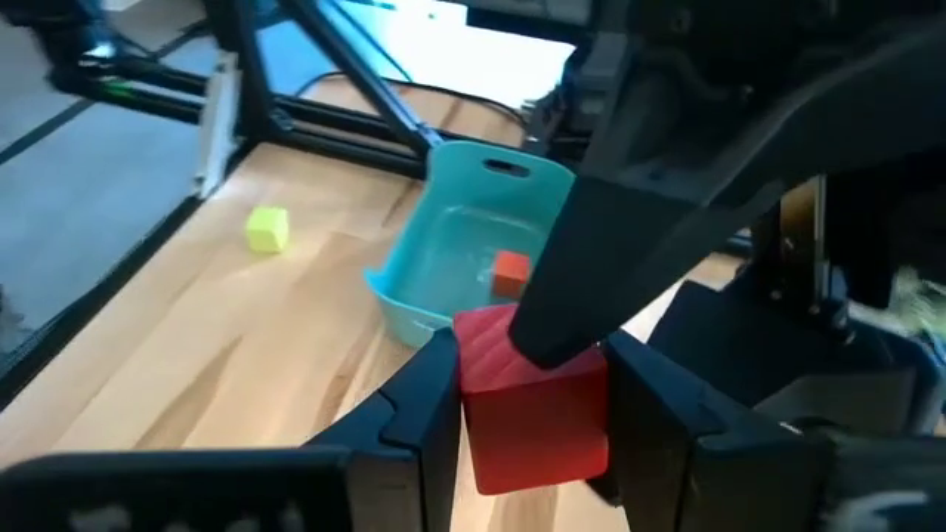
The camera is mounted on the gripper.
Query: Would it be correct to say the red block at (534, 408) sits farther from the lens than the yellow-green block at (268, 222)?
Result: no
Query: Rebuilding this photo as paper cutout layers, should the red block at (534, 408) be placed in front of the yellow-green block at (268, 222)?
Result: yes
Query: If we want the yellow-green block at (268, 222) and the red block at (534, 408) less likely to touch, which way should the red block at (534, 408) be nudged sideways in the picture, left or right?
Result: right
